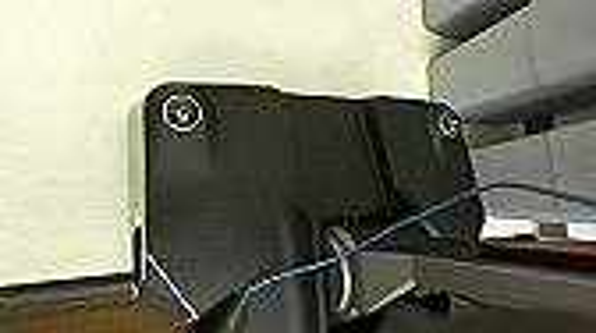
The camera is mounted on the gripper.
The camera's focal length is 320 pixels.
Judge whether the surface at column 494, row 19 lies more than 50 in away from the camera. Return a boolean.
false
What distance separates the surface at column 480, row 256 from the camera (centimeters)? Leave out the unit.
32.1
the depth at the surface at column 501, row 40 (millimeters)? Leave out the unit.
808
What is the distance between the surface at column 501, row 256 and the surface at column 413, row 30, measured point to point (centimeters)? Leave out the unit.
90.1
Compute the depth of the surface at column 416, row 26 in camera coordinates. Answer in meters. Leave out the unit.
1.035
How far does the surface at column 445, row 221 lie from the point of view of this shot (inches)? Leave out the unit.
24.5
